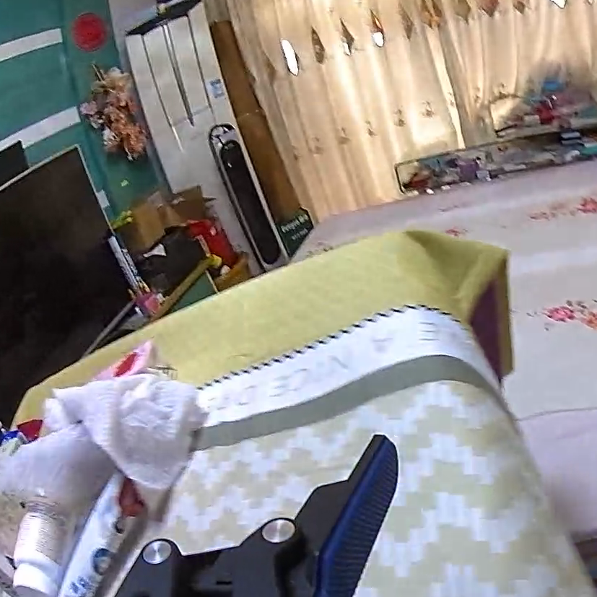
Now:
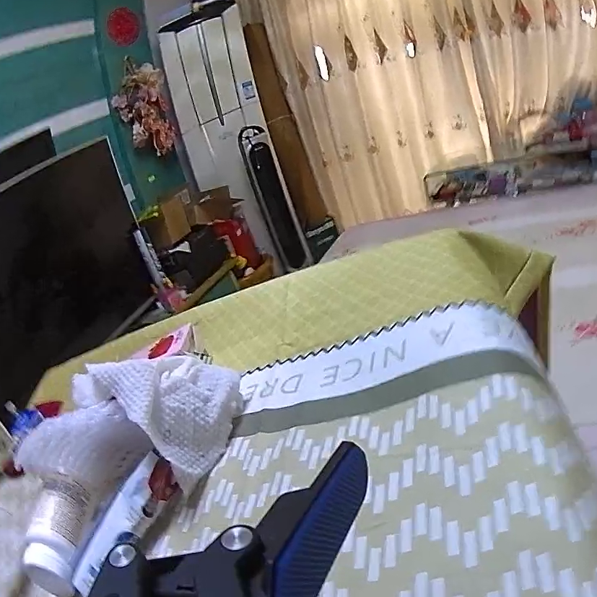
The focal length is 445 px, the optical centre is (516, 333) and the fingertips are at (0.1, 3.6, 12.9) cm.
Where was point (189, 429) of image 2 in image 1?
[150, 446]
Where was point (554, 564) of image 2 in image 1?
[478, 575]
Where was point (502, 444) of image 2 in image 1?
[435, 453]
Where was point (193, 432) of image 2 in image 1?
[154, 449]
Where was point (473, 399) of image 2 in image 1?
[409, 408]
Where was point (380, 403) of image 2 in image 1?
[325, 414]
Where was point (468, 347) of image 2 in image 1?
[406, 354]
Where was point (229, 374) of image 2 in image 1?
[187, 389]
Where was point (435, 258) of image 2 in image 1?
[382, 262]
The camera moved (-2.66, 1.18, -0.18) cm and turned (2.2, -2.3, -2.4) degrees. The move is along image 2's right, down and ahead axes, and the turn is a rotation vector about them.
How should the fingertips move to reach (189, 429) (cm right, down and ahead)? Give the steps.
Same point in image 1: (150, 446)
Lens distortion: too large to triangulate
Estimated depth ≈ 20.7 cm
Right of the camera ≈ -19.5 cm
Down from the camera ≈ 5.7 cm
From the fingertips = (right, down, depth) − fingertips = (-19.5, 5.7, 20.7) − (0.1, 3.6, 12.9) = (-19.6, 2.1, 7.8) cm
If I closed now, would that point be between the fingertips? no
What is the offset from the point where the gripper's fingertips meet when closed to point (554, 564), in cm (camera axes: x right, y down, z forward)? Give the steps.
Same point in image 1: (478, 575)
Lens distortion: too large to triangulate
Estimated depth ≈ 15.1 cm
Right of the camera ≈ 1.4 cm
Down from the camera ≈ 8.7 cm
From the fingertips = (right, down, depth) − fingertips = (1.4, 8.7, 15.1) − (0.1, 3.6, 12.9) = (1.3, 5.1, 2.2) cm
If I closed now, would that point be between the fingertips? no
